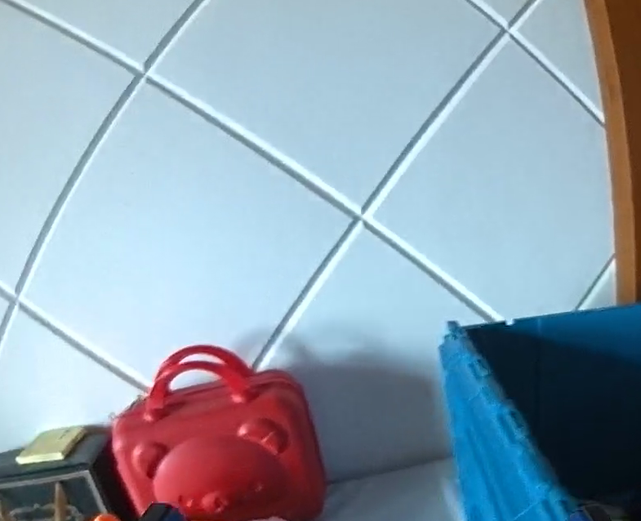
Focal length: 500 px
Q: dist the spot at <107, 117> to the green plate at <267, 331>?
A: Not visible
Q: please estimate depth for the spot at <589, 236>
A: Around 81.4 centimetres
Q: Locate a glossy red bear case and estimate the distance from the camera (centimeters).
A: <223, 453>, 63.0 centimetres
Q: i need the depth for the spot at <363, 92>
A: Around 76.1 centimetres
